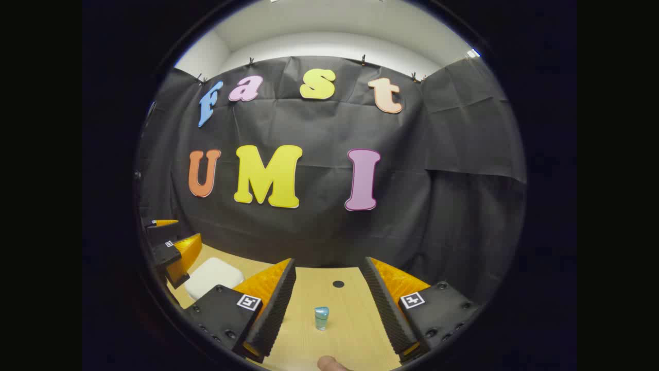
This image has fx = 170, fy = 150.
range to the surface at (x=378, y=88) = 69 cm
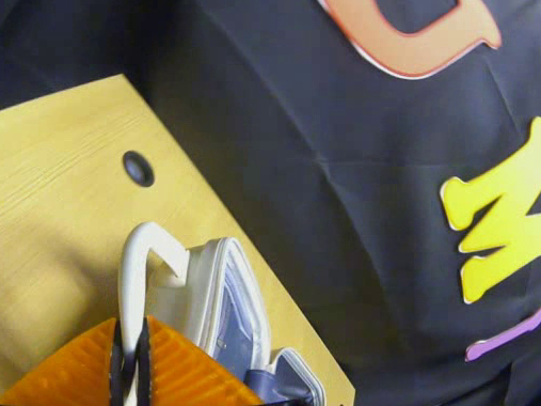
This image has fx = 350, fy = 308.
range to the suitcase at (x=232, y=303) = 29 cm
